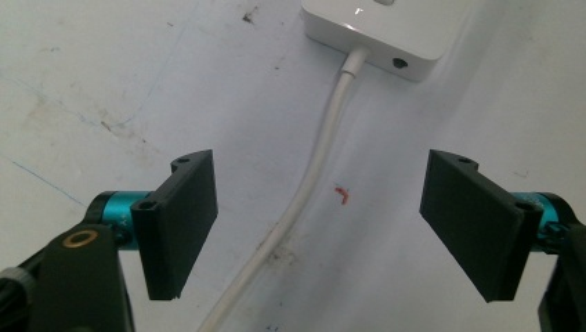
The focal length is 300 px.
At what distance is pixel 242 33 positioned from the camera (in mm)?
207

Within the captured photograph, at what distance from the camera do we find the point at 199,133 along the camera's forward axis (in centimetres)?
20.3

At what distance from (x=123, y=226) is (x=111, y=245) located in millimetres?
17

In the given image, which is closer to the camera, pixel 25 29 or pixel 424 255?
pixel 424 255

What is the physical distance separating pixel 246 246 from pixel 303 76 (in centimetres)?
11.5

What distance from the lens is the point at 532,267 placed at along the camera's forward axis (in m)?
0.164

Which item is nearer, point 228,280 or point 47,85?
point 228,280

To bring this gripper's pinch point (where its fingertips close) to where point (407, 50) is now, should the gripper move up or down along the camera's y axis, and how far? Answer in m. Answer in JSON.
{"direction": "up", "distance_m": 0.069}

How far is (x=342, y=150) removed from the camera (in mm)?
187

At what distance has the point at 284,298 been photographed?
0.597ft

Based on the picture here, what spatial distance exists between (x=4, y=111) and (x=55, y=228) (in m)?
0.103

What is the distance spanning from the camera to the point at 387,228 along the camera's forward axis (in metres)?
0.178

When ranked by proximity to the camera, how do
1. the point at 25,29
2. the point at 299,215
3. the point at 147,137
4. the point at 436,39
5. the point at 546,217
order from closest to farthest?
1. the point at 546,217
2. the point at 436,39
3. the point at 299,215
4. the point at 147,137
5. the point at 25,29

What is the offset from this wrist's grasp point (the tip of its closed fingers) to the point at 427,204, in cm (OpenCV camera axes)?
(4.4, 0.8, 0.6)

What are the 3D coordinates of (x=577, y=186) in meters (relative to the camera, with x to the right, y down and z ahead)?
(0.158, 0.011, 0.165)

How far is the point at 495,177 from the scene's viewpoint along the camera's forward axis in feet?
0.564

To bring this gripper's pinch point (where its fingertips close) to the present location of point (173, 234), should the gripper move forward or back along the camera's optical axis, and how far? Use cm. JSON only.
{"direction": "back", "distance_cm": 3.6}

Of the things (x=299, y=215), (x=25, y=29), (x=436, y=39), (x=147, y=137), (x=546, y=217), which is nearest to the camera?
(x=546, y=217)

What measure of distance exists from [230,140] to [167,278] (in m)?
0.131

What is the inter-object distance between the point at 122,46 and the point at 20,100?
0.092 m

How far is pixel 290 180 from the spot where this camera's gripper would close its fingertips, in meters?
0.077

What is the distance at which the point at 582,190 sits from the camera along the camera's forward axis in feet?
0.541

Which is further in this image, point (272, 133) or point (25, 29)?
point (25, 29)

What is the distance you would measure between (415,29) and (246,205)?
14.0 cm

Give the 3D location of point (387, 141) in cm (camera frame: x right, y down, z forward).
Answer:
(5.8, -1.5, 18.4)

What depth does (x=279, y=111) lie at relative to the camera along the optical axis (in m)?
0.196

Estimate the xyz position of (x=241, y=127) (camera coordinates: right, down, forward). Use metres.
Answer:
(-0.034, -0.025, 0.199)
